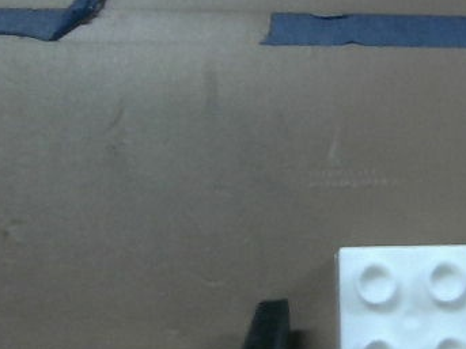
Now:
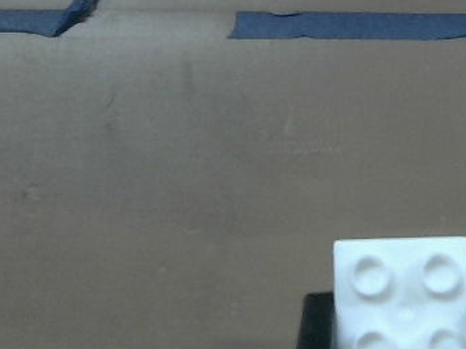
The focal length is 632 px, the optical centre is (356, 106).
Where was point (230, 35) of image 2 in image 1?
[263, 41]
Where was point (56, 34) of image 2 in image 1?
[54, 38]
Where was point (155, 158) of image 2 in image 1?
[169, 189]
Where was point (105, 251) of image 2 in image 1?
[102, 308]
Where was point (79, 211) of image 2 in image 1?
[72, 255]
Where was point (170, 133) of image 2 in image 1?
[188, 159]
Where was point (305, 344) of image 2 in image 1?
on the gripper
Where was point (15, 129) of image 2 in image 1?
out of view
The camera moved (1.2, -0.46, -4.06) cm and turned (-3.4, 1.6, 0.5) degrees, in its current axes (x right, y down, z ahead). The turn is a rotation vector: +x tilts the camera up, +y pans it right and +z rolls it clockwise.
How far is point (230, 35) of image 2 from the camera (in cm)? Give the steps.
In image 1: (263, 41)
Lens distortion: small
Corrected for the turn = (263, 41) rotated by (3.4, -1.6, -0.5) degrees = (243, 3)
Shift in y = 3 - 35 = -32 px
Pixels from centre = 3 - 106 = -103 px
Depth = (focal length * move down - pixels from centre * move ahead) / shift = (632 * (-0.46) - (-103) * (-4.06)) / (-32) = (-290.72 - 418.18) / (-32) = -708.9 / (-32) = 22.2 cm
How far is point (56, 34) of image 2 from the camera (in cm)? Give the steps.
In image 1: (54, 38)
Lens distortion: small
Corrected for the turn = (54, 38) rotated by (3.4, -1.6, -0.5) degrees = (29, 1)
Shift in y = 1 - 34 = -33 px
Pixels from centre = 1 - 106 = -105 px
Depth = (focal length * move down - pixels from centre * move ahead) / shift = (632 * (-0.46) - (-105) * (-4.06)) / (-33) = (-290.72 - 426.3) / (-33) = -717.02 / (-33) = 21.7 cm
